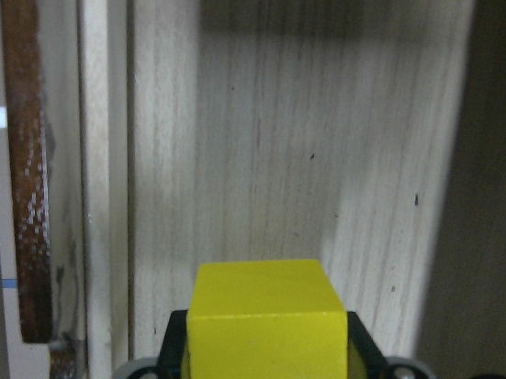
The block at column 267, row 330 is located 3 centimeters from the end effector's fingertips.
